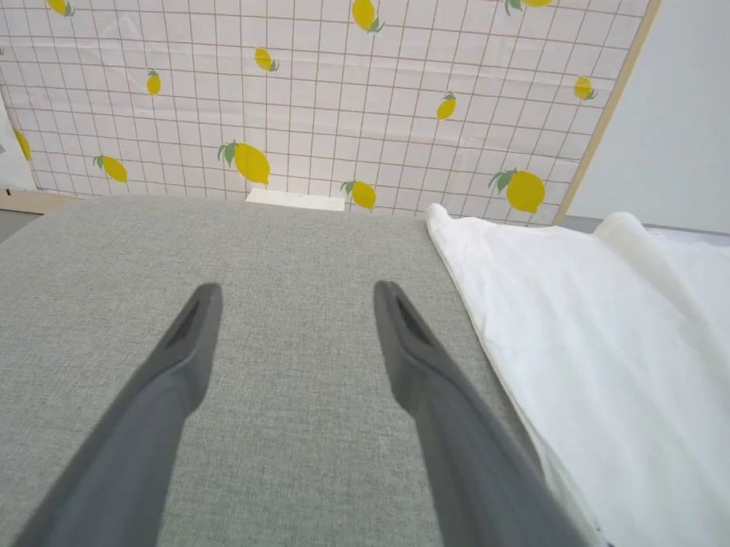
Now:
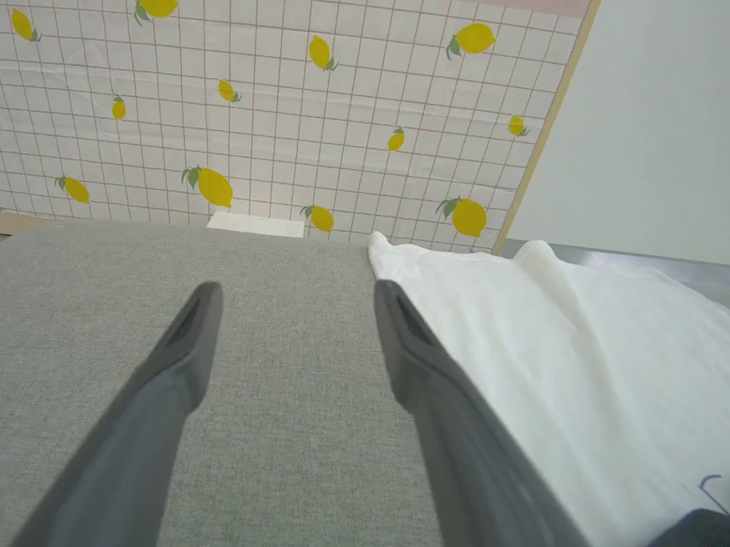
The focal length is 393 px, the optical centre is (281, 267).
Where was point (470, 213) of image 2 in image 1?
[527, 186]
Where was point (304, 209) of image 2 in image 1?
[345, 185]
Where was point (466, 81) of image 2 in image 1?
[527, 39]
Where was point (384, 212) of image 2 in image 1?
[431, 186]
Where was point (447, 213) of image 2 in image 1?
[501, 186]
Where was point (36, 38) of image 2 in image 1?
[70, 12]
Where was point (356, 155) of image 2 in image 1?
[402, 125]
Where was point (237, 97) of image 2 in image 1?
[275, 65]
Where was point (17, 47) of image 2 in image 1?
[51, 23]
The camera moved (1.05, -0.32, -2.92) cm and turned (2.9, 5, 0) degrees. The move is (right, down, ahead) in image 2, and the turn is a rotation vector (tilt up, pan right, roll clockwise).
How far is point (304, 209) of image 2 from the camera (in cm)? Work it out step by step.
In image 1: (345, 185)
Lens distortion: small
Corrected for the turn = (345, 185) rotated by (-2.9, -5, 0) degrees = (310, 206)
Shift in x = 310 - 304 = 6 px, too small to triangulate
Depth ≈ 93.2 cm
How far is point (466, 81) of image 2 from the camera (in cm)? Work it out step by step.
In image 1: (527, 39)
Lens distortion: too large to triangulate
Depth ≈ 75.5 cm
